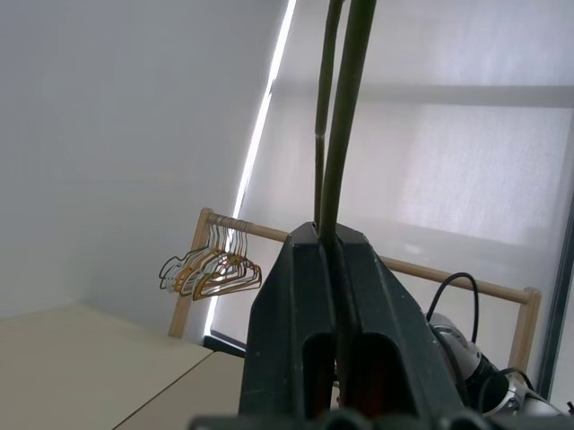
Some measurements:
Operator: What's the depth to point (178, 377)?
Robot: 26.2 in
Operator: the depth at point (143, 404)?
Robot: 21.4 in
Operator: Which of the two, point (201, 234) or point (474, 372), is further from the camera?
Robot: point (201, 234)
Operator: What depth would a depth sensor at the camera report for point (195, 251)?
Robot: 35.0 in
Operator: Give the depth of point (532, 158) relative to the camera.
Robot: 46.7 in
